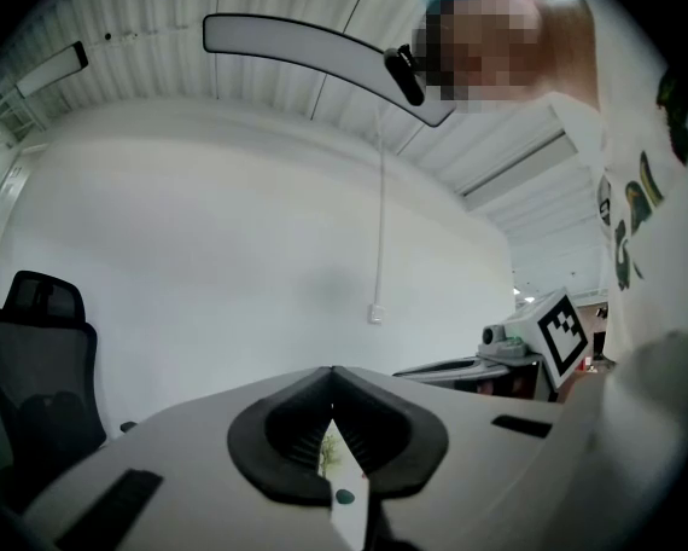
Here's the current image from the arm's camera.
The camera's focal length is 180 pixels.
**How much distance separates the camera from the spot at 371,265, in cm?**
It's about 81.8 centimetres away.

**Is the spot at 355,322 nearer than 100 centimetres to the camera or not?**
yes

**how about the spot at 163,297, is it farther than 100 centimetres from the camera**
no

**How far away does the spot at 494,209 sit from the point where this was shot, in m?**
1.648 metres, roughly.

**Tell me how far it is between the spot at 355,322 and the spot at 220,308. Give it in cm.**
Straight line: 50.9 centimetres.

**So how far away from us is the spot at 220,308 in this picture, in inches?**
Roughly 21.3 inches.

